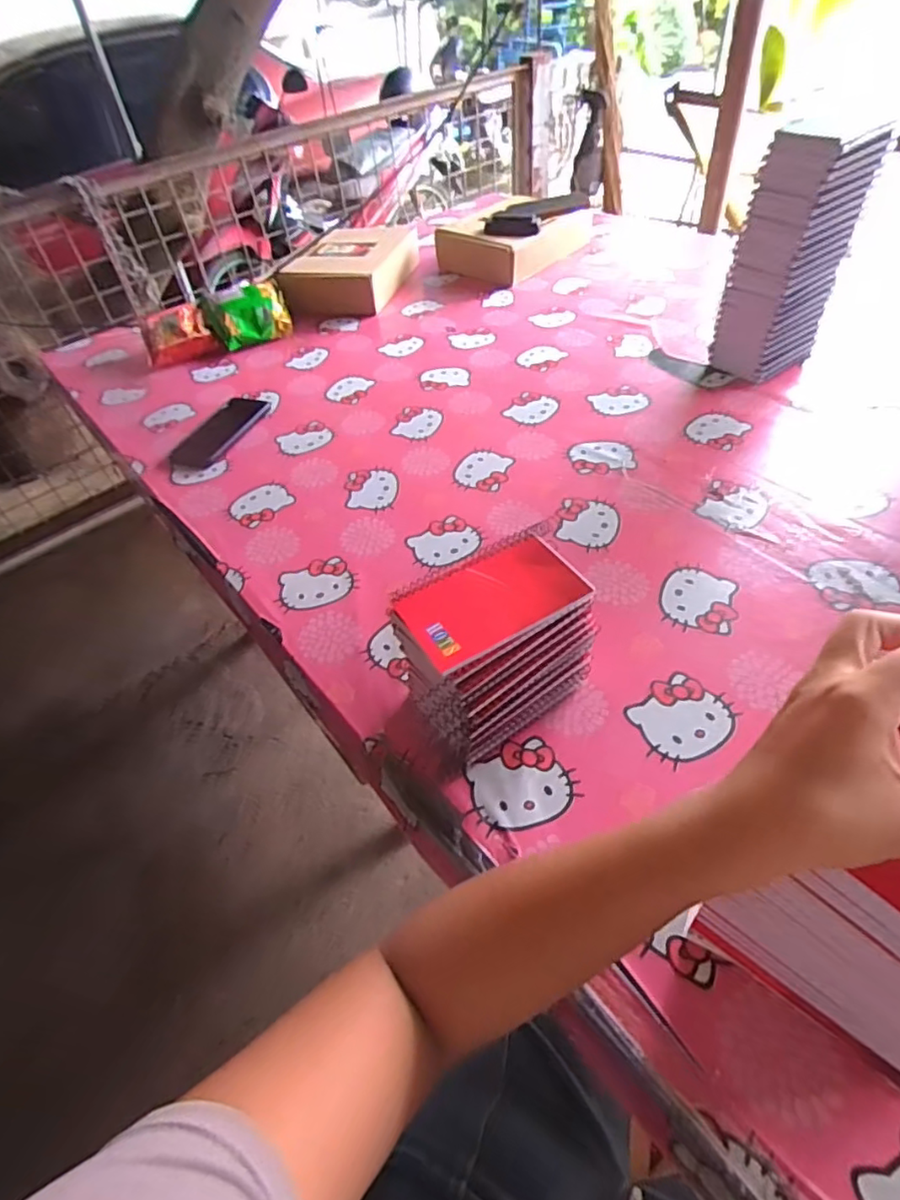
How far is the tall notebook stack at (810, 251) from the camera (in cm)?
77.1
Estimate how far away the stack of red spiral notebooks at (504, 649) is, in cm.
48.2
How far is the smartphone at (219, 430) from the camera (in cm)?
88.2
